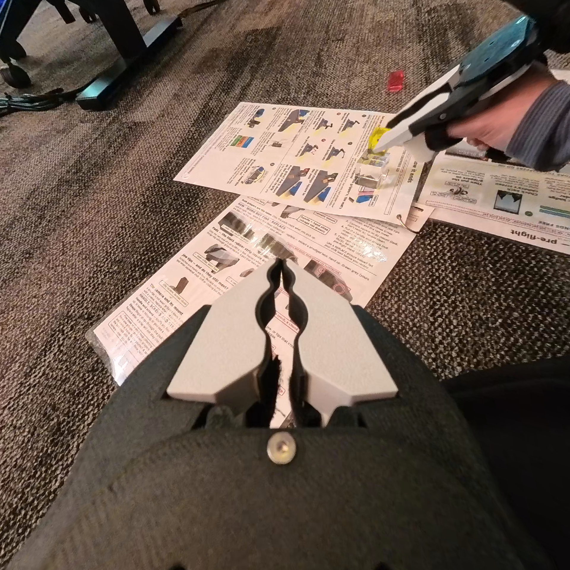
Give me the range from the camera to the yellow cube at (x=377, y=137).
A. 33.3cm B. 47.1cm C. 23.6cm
A
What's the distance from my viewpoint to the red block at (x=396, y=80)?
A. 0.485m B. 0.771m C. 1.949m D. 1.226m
A
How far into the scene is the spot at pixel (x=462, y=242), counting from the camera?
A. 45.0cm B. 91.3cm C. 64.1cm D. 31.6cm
D
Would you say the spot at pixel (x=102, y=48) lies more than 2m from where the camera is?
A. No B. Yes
A
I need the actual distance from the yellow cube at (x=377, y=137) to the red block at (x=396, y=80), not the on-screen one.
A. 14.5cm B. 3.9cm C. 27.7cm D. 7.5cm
C
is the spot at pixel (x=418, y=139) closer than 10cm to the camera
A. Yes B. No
B
